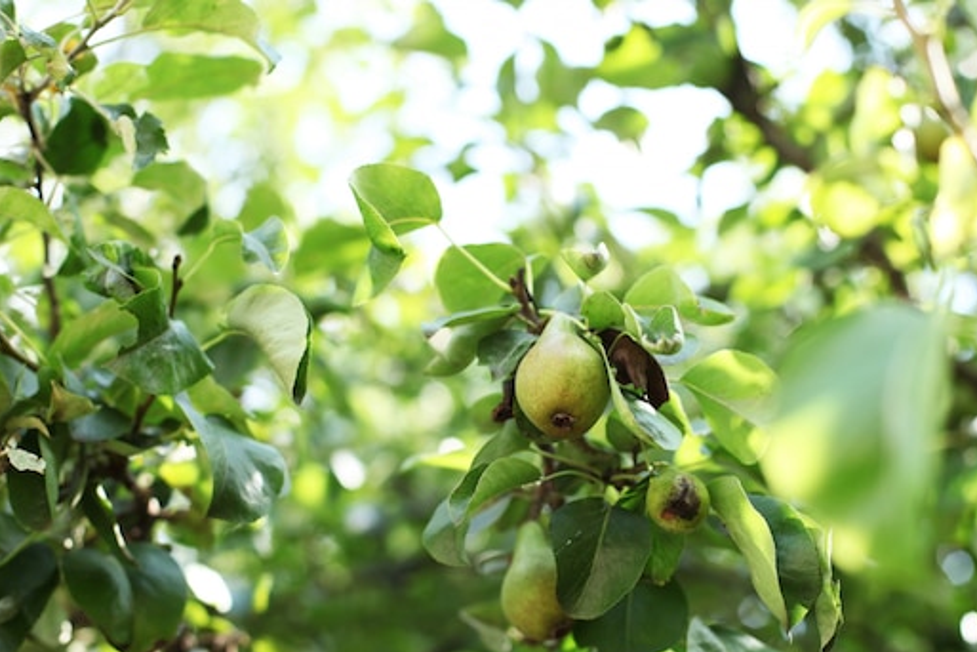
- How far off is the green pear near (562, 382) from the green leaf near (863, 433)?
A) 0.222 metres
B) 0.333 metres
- A)
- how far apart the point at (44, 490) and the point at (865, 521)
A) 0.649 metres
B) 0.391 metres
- B)
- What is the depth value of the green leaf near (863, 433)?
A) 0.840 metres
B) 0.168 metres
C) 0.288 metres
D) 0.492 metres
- D)
